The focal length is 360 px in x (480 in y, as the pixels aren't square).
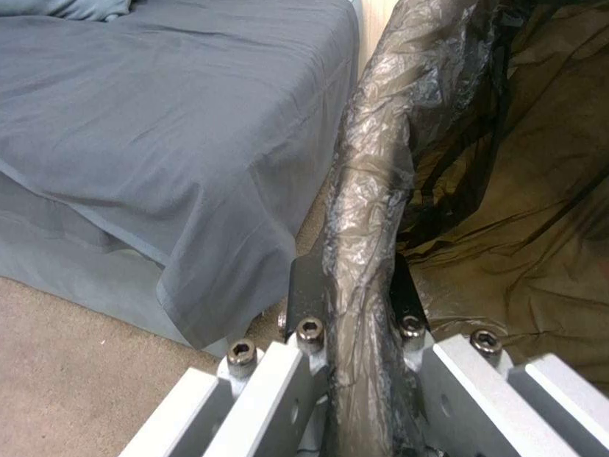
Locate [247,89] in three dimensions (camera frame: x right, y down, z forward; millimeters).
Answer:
(-83, -152, 526)

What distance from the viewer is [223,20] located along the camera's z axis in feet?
2.518

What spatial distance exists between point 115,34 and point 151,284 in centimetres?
46.1

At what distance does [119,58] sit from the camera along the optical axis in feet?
2.104

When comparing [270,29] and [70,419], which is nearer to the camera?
[70,419]

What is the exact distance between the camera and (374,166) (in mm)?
114

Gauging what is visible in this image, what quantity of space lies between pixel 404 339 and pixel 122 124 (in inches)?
18.32

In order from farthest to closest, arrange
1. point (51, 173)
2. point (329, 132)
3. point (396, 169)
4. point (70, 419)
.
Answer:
point (329, 132)
point (70, 419)
point (51, 173)
point (396, 169)

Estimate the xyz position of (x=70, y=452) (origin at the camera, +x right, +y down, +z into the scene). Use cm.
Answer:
(-32.2, 23.1, 50.4)

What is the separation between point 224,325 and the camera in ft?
1.466

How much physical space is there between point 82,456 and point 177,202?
322mm

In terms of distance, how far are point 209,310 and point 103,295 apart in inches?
11.56

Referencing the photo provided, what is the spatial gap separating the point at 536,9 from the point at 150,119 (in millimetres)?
441

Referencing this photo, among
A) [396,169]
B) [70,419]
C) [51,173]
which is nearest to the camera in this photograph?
[396,169]

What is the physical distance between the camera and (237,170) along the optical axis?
16.35 inches

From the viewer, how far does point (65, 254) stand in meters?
0.587

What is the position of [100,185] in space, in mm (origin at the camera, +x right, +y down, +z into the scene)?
(-234, -37, 416)

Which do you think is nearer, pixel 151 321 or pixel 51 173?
pixel 51 173

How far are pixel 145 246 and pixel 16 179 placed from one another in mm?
196

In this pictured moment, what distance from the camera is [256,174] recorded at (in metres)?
0.440

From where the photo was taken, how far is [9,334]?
0.641 meters

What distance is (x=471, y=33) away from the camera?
13.4cm

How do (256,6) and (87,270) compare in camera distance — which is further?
(256,6)
